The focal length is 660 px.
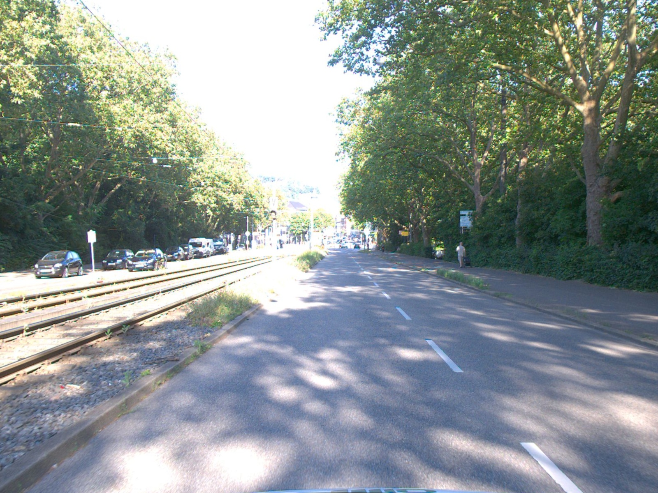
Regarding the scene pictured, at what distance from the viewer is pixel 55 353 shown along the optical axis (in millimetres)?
8793

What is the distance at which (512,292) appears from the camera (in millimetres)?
22045

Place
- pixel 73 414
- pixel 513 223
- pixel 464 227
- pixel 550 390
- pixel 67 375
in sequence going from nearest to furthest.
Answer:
pixel 73 414 < pixel 550 390 < pixel 67 375 < pixel 513 223 < pixel 464 227

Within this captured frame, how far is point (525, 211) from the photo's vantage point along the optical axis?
1257 inches

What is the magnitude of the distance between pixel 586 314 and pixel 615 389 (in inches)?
278

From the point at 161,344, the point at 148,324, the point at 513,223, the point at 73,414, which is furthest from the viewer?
the point at 513,223

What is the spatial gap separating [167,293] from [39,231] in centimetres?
3260

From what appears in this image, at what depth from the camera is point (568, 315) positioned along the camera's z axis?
49.7 feet

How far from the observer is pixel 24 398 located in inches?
264

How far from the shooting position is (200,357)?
30.1ft

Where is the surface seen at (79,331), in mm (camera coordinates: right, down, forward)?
(-4570, 1480, 12307)

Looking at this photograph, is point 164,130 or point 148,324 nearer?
point 148,324

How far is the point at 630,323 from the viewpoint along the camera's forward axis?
13.1 m

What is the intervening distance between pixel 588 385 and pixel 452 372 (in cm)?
161

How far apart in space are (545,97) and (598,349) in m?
21.5

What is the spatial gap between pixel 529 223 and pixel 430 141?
1920 centimetres

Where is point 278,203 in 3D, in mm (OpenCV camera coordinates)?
(-2021, -1632, 26688)

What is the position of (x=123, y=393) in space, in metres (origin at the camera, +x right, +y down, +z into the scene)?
(-2.08, 1.42, 6.80)

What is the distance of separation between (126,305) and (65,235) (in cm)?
4427

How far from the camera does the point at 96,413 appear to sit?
5834mm

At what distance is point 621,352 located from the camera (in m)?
10.3

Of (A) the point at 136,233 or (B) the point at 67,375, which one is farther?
(A) the point at 136,233

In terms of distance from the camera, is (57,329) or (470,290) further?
(470,290)
